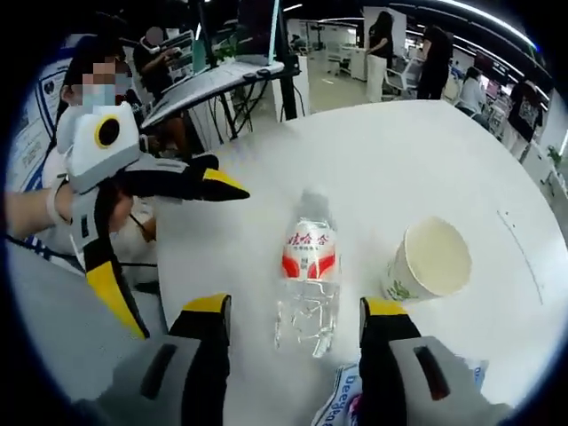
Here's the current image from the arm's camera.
What depth does the camera see the spot at (240, 207) at?
[A] 136 millimeters [B] 72 millimeters [C] 257 millimeters [D] 484 millimeters
[C] 257 millimeters
What depth does the camera see the spot at (292, 173) at?
[A] 521 millimeters [B] 158 millimeters [C] 946 millimeters [D] 287 millimeters
[D] 287 millimeters
What depth does the camera see the spot at (265, 253) at?
[A] 213 millimeters [B] 415 millimeters
[A] 213 millimeters
